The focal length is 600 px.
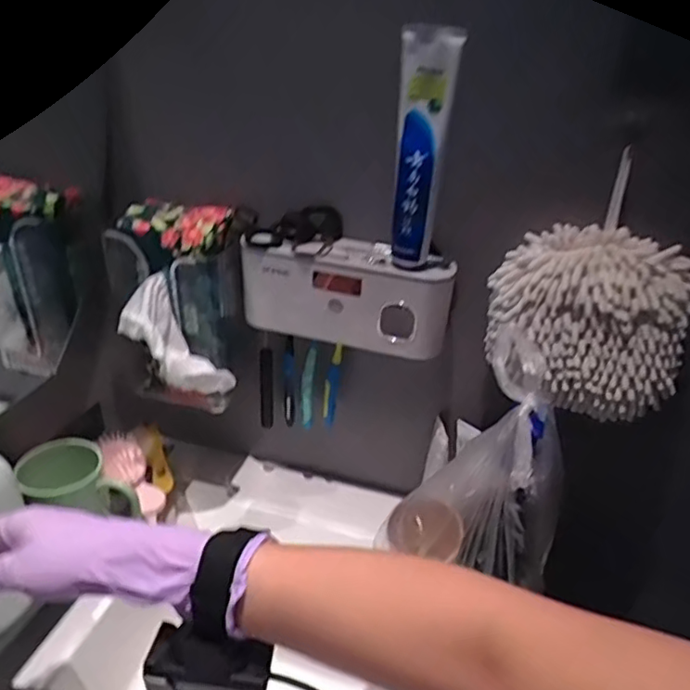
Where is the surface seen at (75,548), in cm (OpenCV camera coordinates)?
(-16.5, 12.4, 36.8)

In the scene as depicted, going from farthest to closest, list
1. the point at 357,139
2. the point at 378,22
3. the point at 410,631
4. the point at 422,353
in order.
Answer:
the point at 422,353 → the point at 357,139 → the point at 378,22 → the point at 410,631

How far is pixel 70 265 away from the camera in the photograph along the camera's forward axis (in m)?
0.67

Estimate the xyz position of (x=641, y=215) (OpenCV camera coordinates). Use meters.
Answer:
(0.334, -0.146, 0.678)

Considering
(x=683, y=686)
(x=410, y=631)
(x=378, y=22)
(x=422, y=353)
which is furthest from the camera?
(x=422, y=353)

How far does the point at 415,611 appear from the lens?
322 mm

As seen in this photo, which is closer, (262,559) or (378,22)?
(262,559)

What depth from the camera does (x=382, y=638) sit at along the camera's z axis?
324 millimetres

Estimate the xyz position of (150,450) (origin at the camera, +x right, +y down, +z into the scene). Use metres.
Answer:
(-0.234, 0.127, 0.725)

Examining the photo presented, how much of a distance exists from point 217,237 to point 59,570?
330mm

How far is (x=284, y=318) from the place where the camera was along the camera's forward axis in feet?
2.06

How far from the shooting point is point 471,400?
74.2cm

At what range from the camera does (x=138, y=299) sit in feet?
1.88

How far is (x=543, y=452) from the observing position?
1.639 ft

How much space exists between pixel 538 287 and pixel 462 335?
17.6 centimetres

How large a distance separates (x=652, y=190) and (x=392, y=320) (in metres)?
0.29

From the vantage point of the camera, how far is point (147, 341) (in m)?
0.56

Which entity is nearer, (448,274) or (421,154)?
(421,154)

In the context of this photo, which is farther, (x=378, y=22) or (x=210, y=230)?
(x=210, y=230)

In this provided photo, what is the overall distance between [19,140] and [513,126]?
1.842 ft

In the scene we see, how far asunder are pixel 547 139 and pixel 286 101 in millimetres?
246

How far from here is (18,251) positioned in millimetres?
639

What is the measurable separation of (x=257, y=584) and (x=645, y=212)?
0.57m
